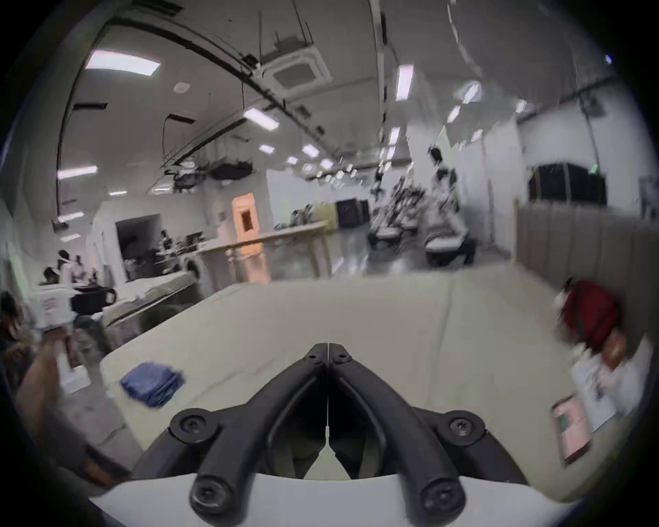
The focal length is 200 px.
* **the surface at (x=199, y=227) or the surface at (x=475, y=266) in front:** the surface at (x=475, y=266)
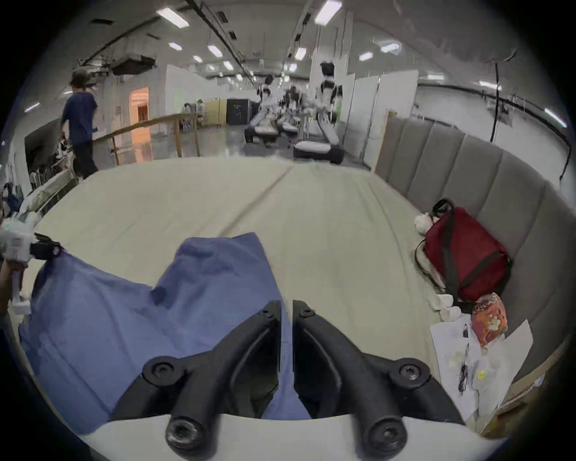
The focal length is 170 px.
* **the surface at (x=185, y=202) or the surface at (x=205, y=223) in front:** the surface at (x=205, y=223)
